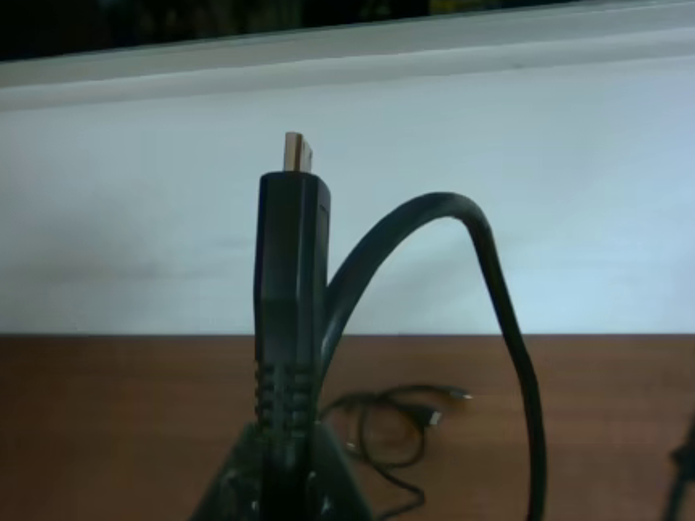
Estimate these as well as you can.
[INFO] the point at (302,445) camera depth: 81 mm.
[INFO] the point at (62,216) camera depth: 584 mm.
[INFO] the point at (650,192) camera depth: 536 mm.
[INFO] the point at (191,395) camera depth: 662 mm.
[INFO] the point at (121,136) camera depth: 504 mm.
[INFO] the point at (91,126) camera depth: 496 mm.
